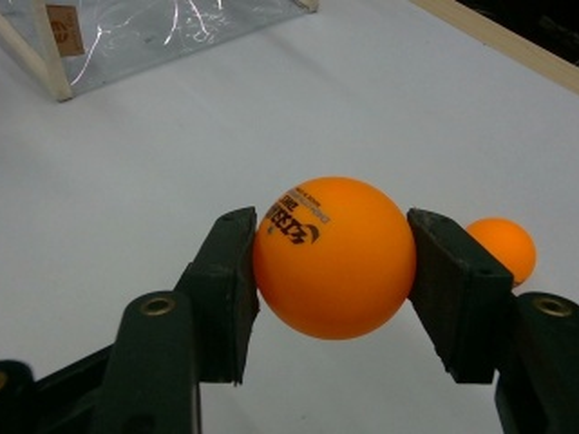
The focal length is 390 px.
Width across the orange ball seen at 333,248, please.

1.3 inches

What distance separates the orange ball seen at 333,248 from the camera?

2.9 inches

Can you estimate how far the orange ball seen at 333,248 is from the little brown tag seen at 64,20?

10.9 inches

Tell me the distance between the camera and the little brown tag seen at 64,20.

10.1 inches

